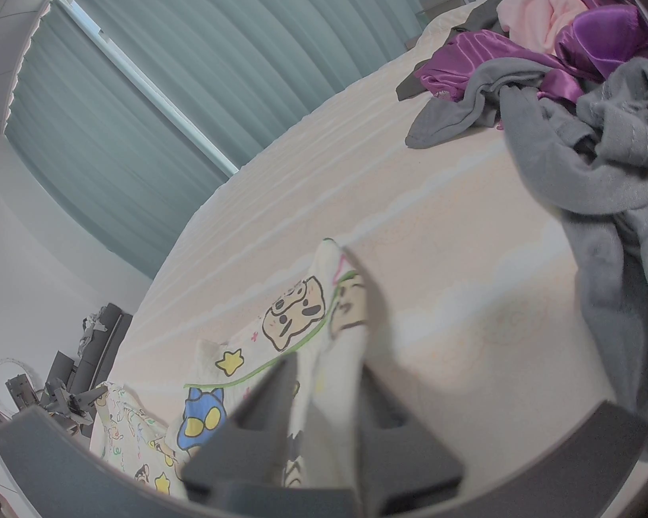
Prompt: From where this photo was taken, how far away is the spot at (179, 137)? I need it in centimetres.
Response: It's 99 centimetres away.

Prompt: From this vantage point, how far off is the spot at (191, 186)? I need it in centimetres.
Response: Around 123 centimetres.

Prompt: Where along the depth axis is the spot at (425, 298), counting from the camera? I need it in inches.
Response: It's 3 inches away.

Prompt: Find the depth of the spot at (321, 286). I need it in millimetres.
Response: Roughly 104 millimetres from the viewpoint.

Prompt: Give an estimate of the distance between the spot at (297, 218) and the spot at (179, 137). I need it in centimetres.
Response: Just about 140 centimetres.

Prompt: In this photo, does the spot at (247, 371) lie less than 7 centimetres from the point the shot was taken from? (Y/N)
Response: N

